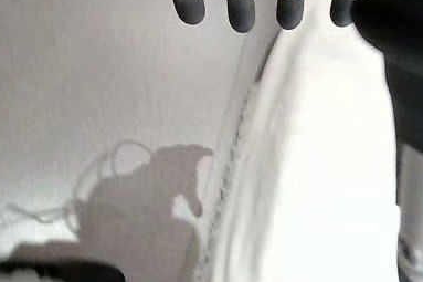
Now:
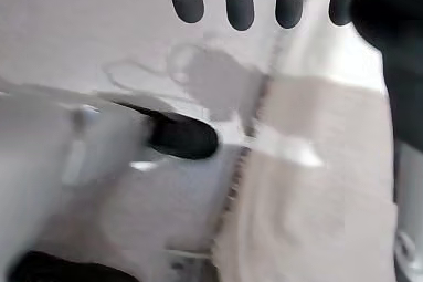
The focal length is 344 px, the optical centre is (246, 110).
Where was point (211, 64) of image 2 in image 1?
[118, 121]
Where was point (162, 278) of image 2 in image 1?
out of view
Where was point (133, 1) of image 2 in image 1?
[35, 60]
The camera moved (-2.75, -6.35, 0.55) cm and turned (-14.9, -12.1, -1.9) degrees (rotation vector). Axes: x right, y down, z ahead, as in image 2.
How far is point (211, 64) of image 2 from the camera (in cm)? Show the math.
In image 1: (118, 121)
Lens distortion: small
Corrected for the turn = (118, 121) rotated by (14.9, 12.1, 1.9) degrees = (195, 29)
Shift in y = 29 - 64 = -35 px
Pixels from centre = 29 - 110 = -81 px
Depth = (focal length * move down - pixels from centre * move ahead) / shift = (344 * (-6.35) - (-81) * 0.55) / (-35) = (-2184.4 - (-44.55)) / (-35) = -2139.85 / (-35) = 61.1 cm
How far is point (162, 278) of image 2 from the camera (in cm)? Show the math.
In image 1: out of view, so can't triangulate
Depth: about 57.8 cm
